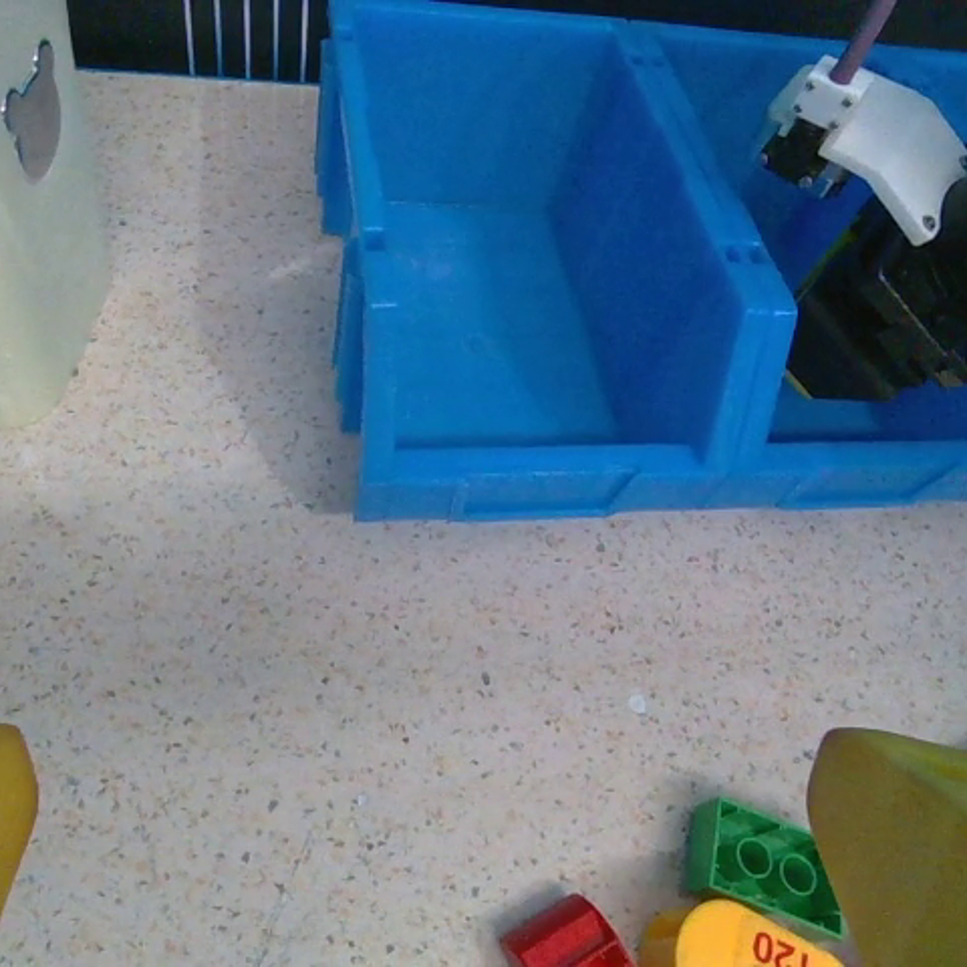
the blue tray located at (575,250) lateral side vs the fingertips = Right
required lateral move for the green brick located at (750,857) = Right
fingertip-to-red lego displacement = Right by 2.0 inches, down by 6.9 inches, forward by 3.6 inches
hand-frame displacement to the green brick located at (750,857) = Right by 4.7 inches, down by 6.8 inches, forward by 4.8 inches
